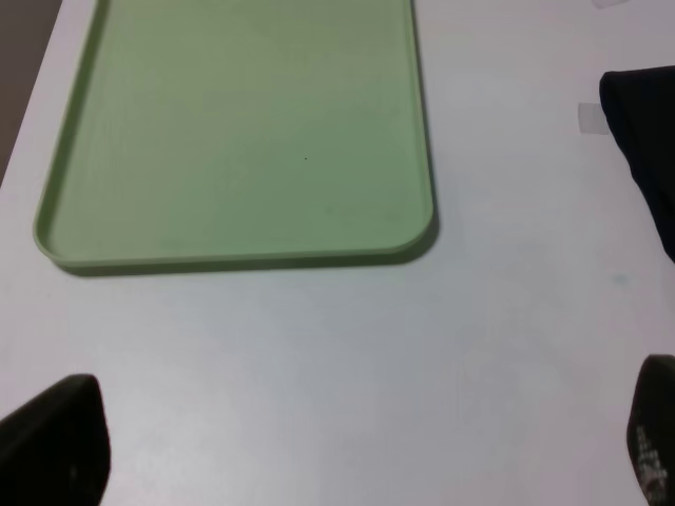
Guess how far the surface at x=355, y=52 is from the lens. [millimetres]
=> 492 millimetres
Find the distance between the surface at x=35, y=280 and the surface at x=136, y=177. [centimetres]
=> 9.3 centimetres
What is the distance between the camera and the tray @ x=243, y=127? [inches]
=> 18.0 inches
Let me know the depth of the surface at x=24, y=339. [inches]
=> 14.9 inches
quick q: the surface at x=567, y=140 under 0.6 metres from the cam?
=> yes
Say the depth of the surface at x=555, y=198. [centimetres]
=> 41.0 centimetres
